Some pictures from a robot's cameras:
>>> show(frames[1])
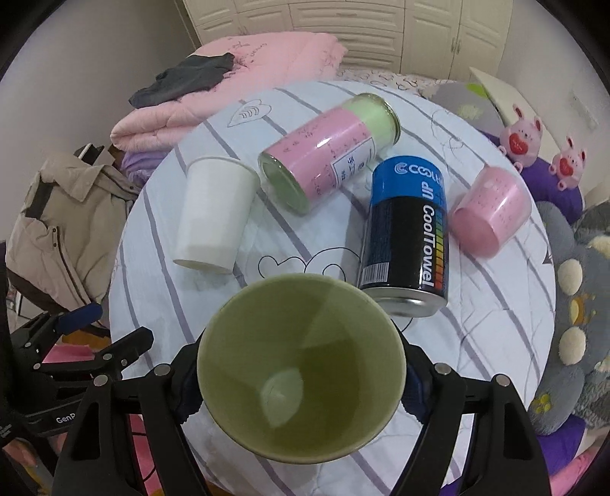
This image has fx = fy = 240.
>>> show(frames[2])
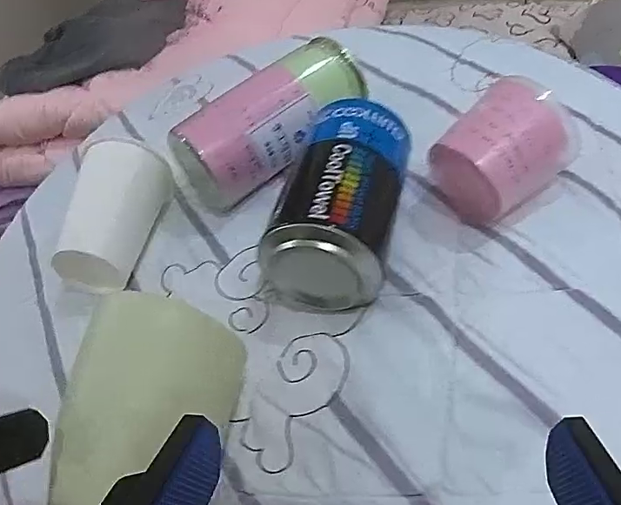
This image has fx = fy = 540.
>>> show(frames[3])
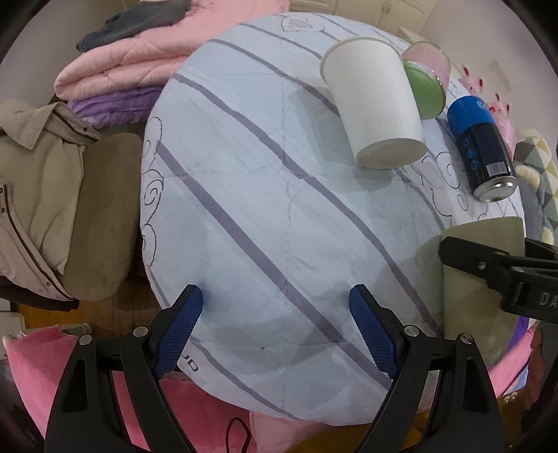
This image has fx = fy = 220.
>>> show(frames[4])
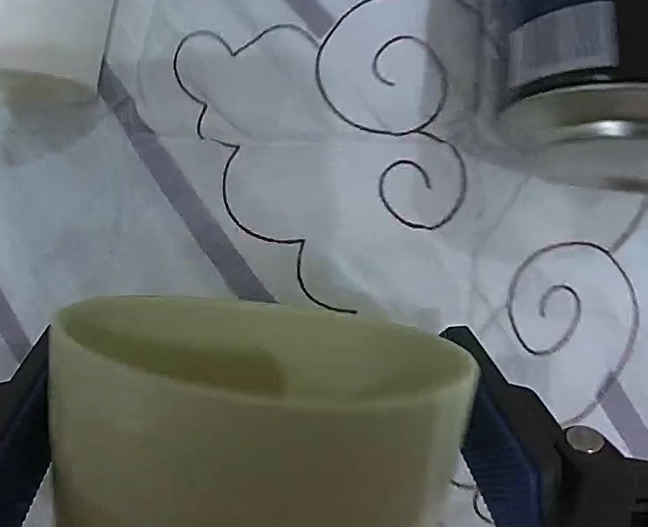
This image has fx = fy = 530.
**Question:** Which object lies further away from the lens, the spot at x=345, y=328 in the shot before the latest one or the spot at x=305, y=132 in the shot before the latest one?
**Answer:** the spot at x=305, y=132 in the shot before the latest one

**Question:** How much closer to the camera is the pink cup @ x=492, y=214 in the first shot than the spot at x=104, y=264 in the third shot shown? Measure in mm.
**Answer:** 229 mm

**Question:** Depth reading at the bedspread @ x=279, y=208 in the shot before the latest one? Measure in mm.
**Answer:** about 129 mm

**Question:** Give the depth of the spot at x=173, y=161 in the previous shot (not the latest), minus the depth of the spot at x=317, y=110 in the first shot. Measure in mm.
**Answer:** -139 mm

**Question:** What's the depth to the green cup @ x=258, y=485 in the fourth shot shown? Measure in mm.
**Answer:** about 65 mm

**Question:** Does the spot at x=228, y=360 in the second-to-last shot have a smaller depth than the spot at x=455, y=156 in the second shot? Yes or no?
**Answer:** yes

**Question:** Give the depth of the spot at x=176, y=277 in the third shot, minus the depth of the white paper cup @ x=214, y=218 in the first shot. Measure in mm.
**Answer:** -50 mm

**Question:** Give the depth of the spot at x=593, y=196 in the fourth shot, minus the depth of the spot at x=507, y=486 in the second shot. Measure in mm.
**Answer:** -66 mm

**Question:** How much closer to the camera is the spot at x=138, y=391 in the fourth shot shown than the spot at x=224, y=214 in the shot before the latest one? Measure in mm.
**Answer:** 60 mm

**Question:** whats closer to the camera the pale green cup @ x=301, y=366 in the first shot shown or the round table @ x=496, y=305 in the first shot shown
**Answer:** the pale green cup

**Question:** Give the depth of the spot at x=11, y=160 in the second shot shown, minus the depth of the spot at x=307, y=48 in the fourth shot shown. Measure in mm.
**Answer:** 978 mm

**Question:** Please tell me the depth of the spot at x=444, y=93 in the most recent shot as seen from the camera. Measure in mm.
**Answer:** about 130 mm

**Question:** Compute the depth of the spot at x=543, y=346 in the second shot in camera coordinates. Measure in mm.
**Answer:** about 231 mm

